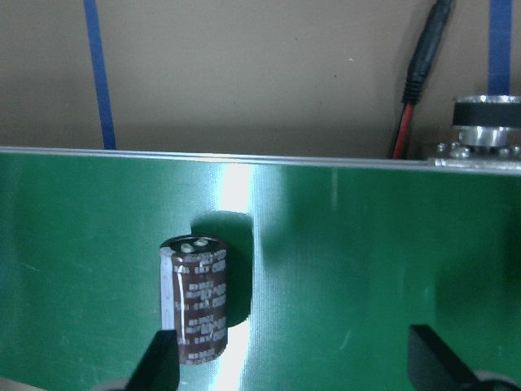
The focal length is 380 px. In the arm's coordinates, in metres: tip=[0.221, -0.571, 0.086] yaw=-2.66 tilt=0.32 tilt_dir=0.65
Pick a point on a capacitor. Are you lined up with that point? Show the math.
Capacitor: pixel (192, 260)
Spot straight below the gripper: (299, 316)
Error right in the picture ≈ -0.040 m
Error up in the picture ≈ 0.032 m
Picture right, in the arm's axes = (cos(yaw), sin(yaw)) = (cos(-2.66), sin(-2.66)) = (-0.886, -0.463)
Picture up, in the arm's axes = (-sin(yaw), cos(yaw)) = (0.463, -0.886)
Move = error right · picture right + error up · picture up = -0.040 · (-0.886, -0.463) + 0.032 · (0.463, -0.886) = (0.050, -0.010) m
Target = tip + move = (0.221, -0.571) + (0.050, -0.010) = (0.271, -0.581) m
Length of the move = √(0.050² + (-0.010)²) = 0.051 m
Lined up (within 0.02 m)? 0.051 ≥ 0.02, so no
